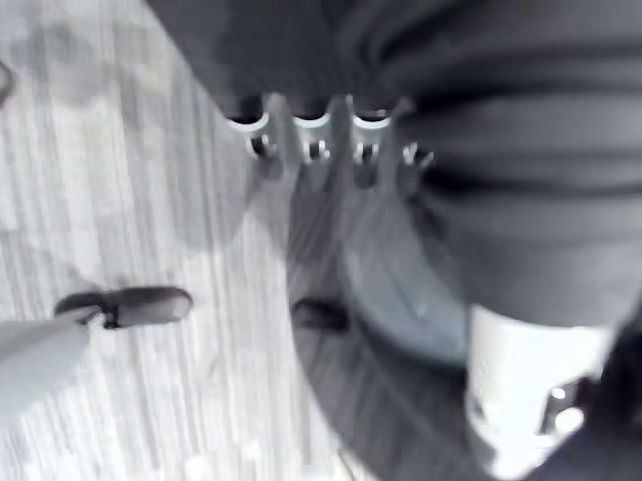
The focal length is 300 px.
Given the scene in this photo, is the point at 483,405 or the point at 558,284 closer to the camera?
the point at 558,284

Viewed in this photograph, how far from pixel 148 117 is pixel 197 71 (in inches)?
19.69

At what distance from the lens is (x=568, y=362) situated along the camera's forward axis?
0.297 ft

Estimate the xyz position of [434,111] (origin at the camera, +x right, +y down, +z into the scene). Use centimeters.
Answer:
(2.2, -2.9, 6.5)

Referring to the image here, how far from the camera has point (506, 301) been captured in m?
0.081

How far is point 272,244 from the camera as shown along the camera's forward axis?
58.8 centimetres

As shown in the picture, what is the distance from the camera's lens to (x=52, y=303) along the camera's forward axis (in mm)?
467

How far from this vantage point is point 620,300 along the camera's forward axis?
80 millimetres

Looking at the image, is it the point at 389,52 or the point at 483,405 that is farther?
the point at 483,405

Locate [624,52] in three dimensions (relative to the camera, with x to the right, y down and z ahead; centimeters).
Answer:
(4.1, -2.7, 4.2)

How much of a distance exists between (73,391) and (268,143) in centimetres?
60.6

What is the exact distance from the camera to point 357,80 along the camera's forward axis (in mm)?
73

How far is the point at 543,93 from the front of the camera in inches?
1.96

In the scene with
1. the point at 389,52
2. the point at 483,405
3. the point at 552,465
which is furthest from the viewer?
the point at 552,465

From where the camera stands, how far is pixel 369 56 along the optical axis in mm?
63

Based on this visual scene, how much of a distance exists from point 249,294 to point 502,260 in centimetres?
55.1

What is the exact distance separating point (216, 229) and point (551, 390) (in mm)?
532

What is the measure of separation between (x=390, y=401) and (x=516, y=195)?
0.159 m

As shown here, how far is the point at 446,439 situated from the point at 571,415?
7.4 cm

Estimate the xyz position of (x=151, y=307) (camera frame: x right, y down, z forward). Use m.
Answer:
(-0.307, 0.102, 0.523)

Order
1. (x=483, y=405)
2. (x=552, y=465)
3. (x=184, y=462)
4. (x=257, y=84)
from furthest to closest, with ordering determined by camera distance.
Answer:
(x=184, y=462) > (x=552, y=465) > (x=483, y=405) > (x=257, y=84)

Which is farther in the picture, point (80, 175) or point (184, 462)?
point (184, 462)

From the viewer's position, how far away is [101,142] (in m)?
0.462
